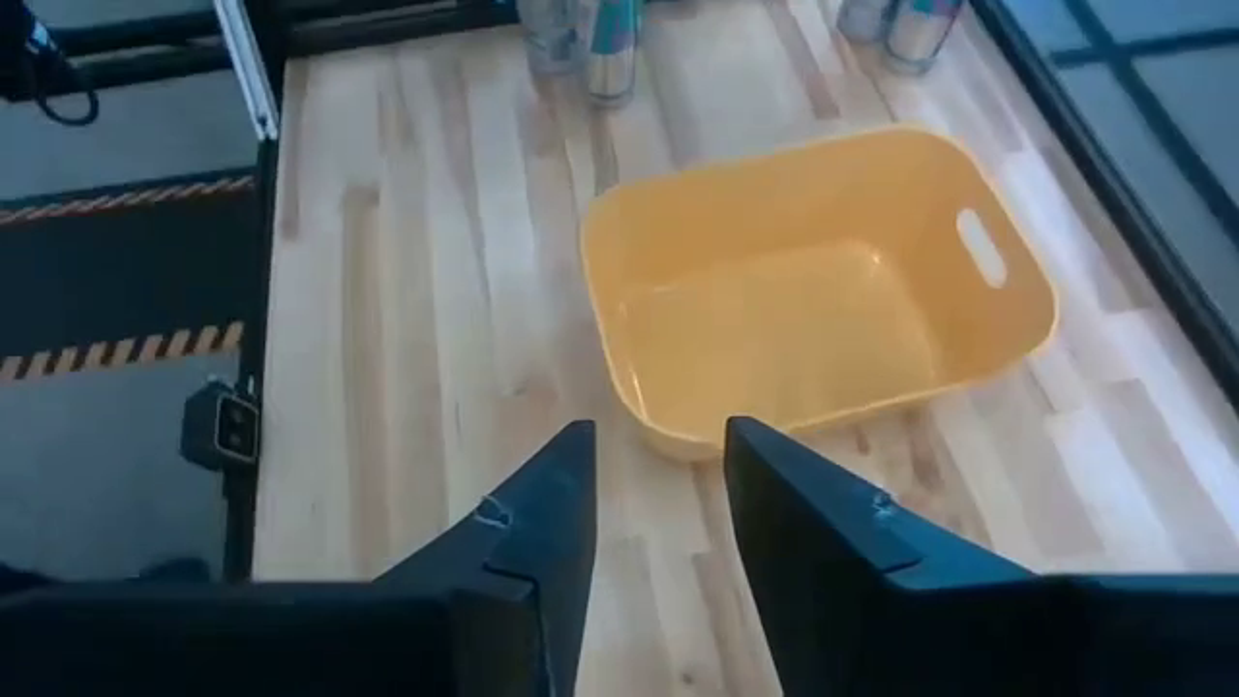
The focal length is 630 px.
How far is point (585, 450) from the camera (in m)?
0.09
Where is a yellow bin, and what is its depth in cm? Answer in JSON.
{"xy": [815, 277], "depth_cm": 51.7}
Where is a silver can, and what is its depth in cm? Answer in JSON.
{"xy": [604, 59], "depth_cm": 56.5}
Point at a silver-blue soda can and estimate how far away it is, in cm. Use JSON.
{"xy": [910, 35], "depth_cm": 58.3}
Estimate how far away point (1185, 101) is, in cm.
165.6
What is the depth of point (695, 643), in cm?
40.9
